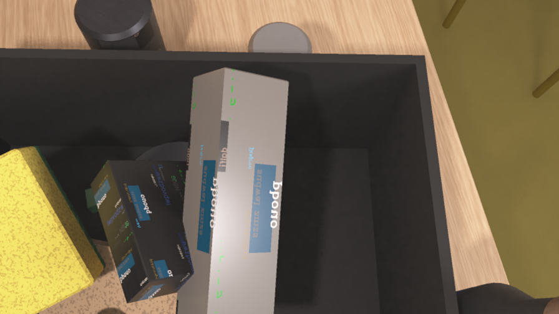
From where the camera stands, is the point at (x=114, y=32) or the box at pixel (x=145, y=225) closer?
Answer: the box at pixel (x=145, y=225)
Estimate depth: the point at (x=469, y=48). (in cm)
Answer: 168.7 cm
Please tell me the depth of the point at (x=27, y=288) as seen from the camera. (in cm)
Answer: 32.8 cm
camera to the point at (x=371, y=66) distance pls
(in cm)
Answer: 36.1 cm
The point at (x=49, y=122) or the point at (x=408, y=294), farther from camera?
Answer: the point at (x=49, y=122)
